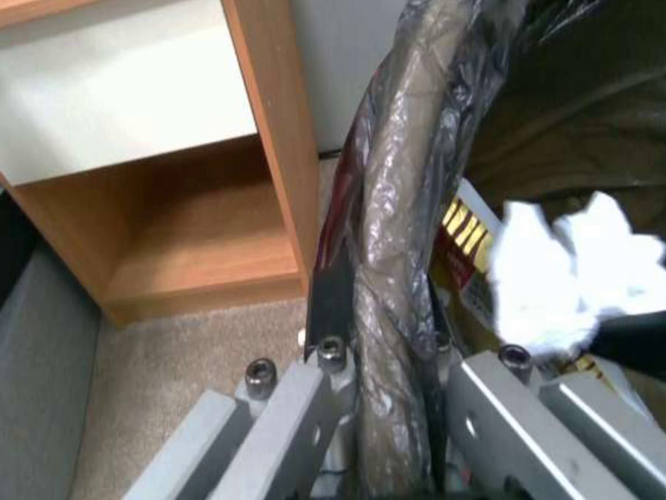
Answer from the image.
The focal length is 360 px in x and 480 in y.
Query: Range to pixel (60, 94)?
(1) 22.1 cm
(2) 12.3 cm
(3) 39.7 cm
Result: 3
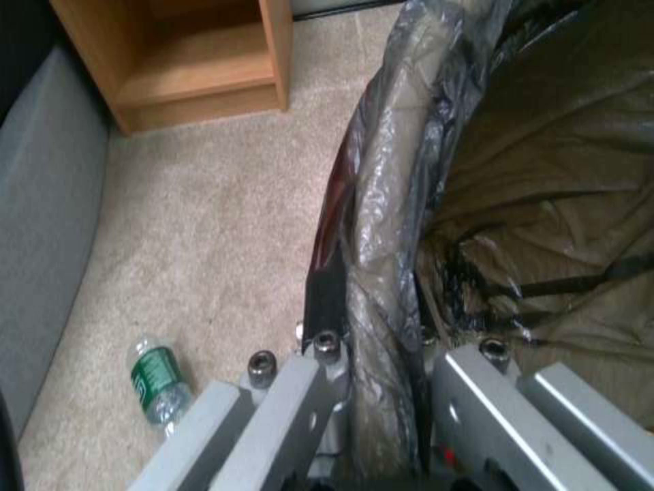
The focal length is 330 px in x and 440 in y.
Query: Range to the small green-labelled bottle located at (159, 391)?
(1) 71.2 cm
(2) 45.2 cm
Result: 2
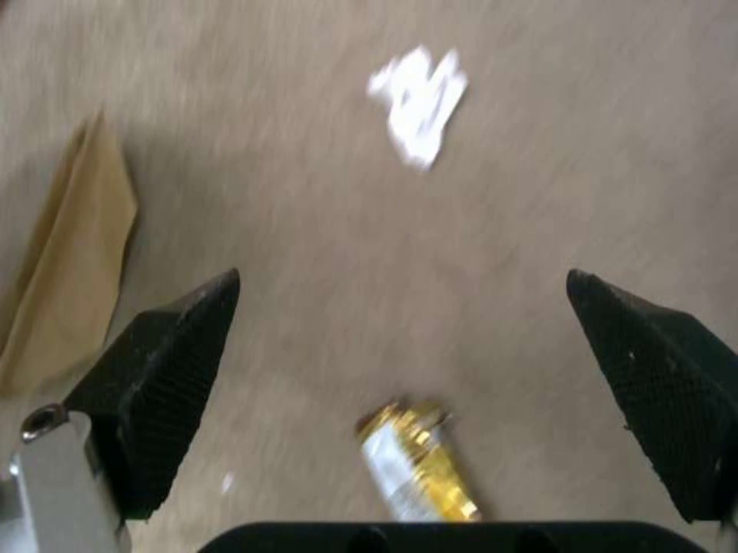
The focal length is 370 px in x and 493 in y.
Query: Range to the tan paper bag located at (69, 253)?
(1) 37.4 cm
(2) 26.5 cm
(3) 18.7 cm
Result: 1
